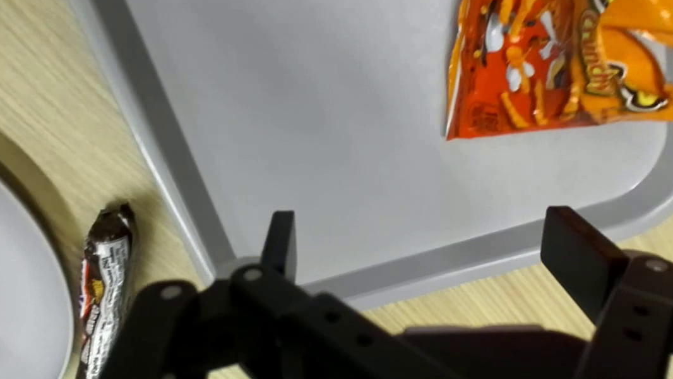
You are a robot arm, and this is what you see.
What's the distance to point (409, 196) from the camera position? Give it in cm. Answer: 27.8 cm
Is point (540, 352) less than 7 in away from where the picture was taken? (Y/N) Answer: Y
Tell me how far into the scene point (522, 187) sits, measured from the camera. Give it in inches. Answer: 11.0 in
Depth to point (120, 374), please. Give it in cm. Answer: 8.2 cm
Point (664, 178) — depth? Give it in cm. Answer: 27.5 cm
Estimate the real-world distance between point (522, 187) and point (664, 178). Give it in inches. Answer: 3.2 in
